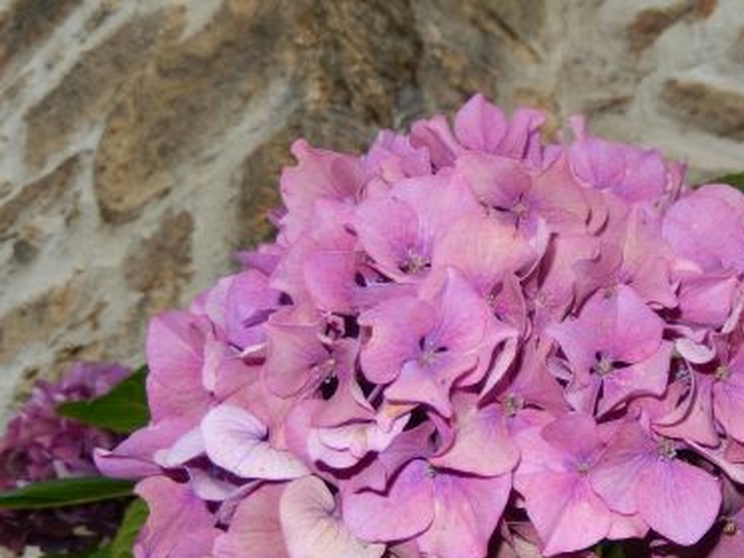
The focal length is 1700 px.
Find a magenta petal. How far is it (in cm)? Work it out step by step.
Location: (245, 446)
Endpoints: (203, 418), (299, 476)
Apparent size = sqrt((299 - 203)^2 + (476 - 418)^2) = 112 px
Physical size ≈ 2.4 cm
Depth = focal length * physical size / apparent size = 1700 * 2.4 / 112 = 36.4 cm
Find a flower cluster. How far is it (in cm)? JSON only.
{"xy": [492, 392], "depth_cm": 35.9}
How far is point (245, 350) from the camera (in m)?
0.372
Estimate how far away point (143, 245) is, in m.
0.748
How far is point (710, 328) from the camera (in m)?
0.372
